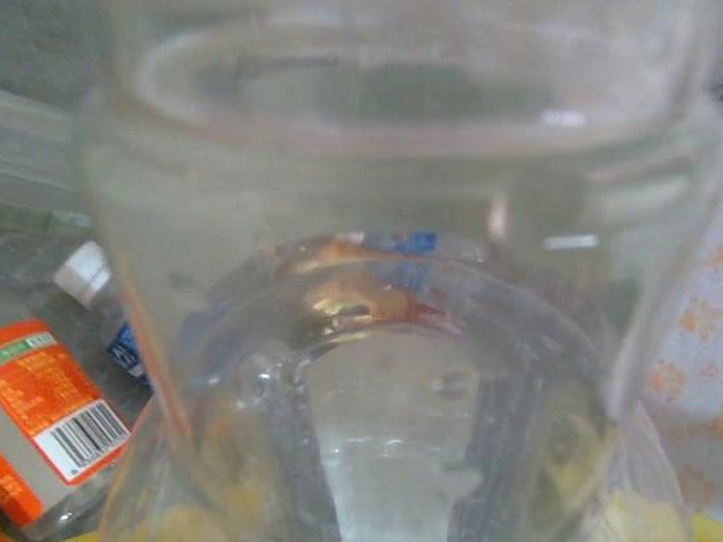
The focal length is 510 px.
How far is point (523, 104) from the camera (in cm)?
25.7
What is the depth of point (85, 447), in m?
0.223
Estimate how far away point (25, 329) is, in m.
0.229
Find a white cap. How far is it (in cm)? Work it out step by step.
Pixel: (83, 273)
Endpoints: (69, 258), (103, 286)
Apparent size = sqrt((103 - 69)**2 + (286 - 258)**2) = 44 px
True size ~ 2.1 cm
Depth = focal length * true size / apparent size = 510 * 2.1 / 44 = 24.3 cm
